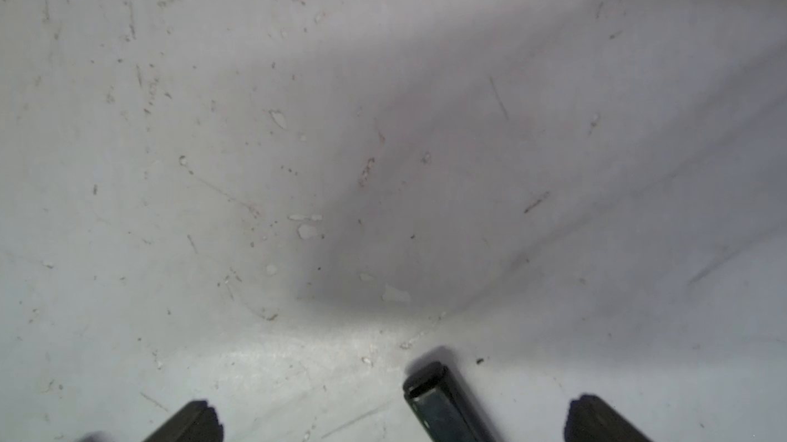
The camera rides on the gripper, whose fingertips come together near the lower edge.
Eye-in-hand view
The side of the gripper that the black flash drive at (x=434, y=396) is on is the right.
